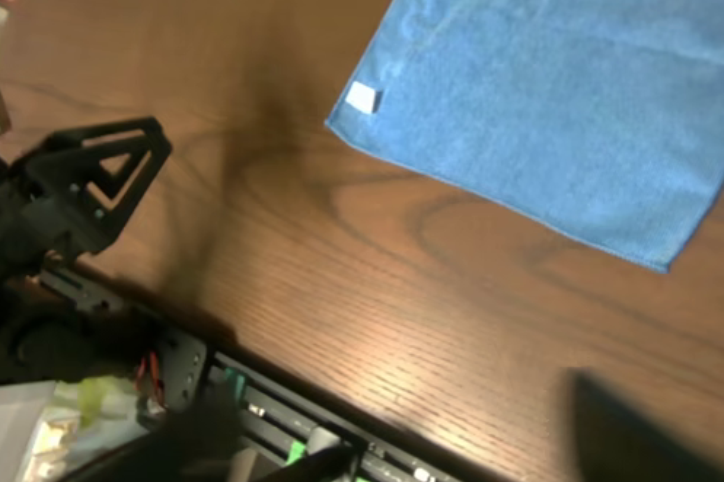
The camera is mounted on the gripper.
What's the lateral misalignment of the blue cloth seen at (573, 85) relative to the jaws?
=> Maybe 0.128 m to the right.
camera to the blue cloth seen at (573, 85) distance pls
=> Depth: 0.353 m.
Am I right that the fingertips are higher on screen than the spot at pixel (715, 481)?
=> Yes.
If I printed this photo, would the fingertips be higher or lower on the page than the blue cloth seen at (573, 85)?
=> The fingertips are lower in the photo.
